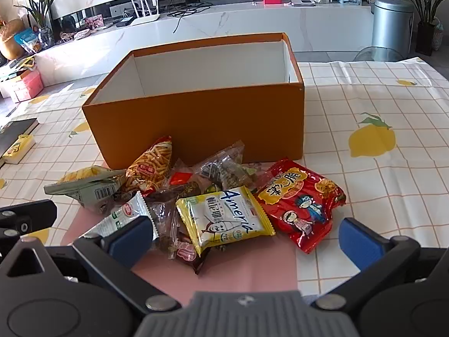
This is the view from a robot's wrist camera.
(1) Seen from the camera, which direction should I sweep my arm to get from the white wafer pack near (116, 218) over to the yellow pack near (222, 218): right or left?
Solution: right
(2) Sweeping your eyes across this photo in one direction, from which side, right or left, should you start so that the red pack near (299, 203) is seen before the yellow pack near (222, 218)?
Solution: right
